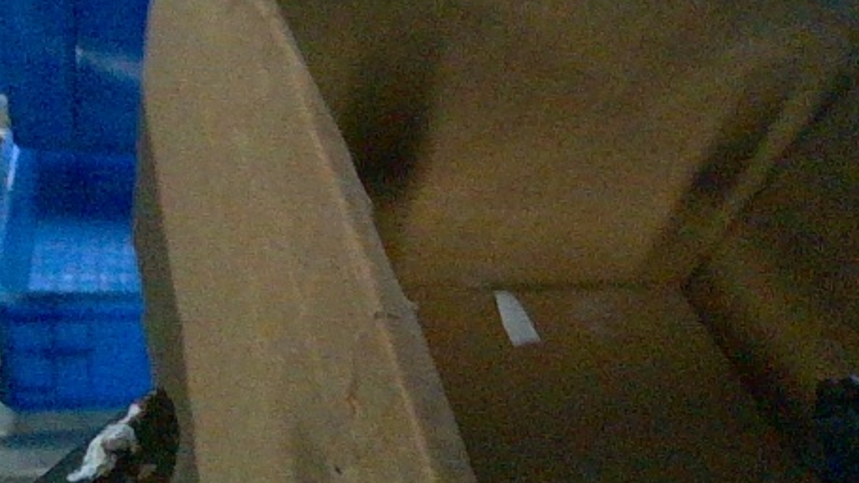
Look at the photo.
How far forward of the tool tip is the small white sticker seen at (520, 327), along the tool axis?

24.1 cm.

Side of the small white sticker seen at (520, 327) with respect to the end effector: left or right?

Right.

